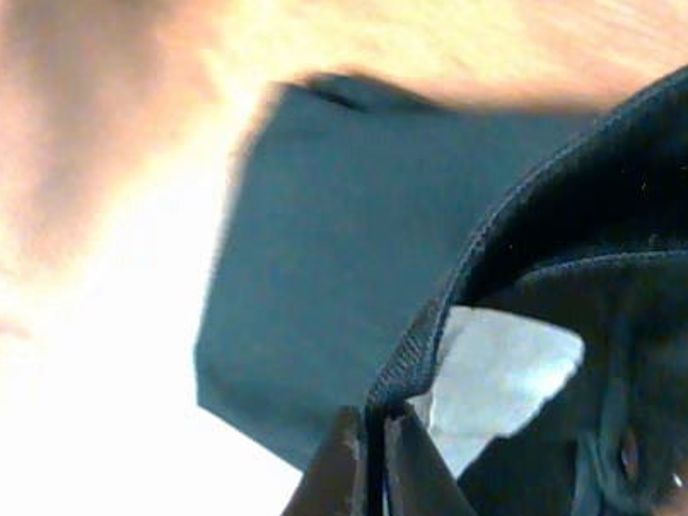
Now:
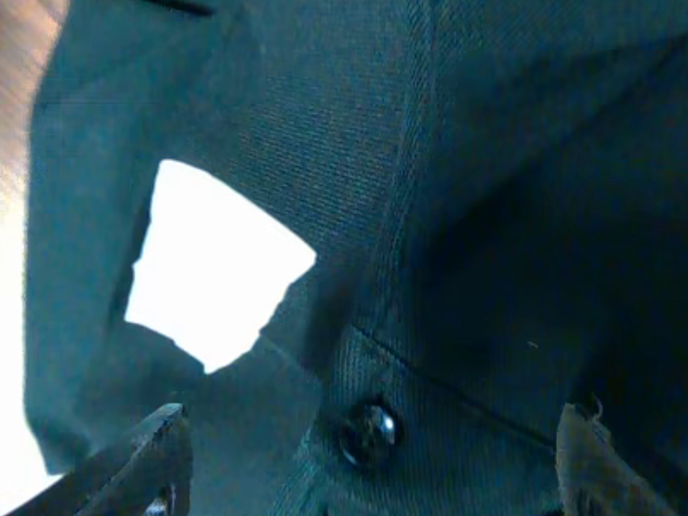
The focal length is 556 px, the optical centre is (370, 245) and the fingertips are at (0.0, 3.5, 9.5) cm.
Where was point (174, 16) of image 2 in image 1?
[350, 111]
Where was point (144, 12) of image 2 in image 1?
[331, 107]
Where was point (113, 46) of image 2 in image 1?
[310, 124]
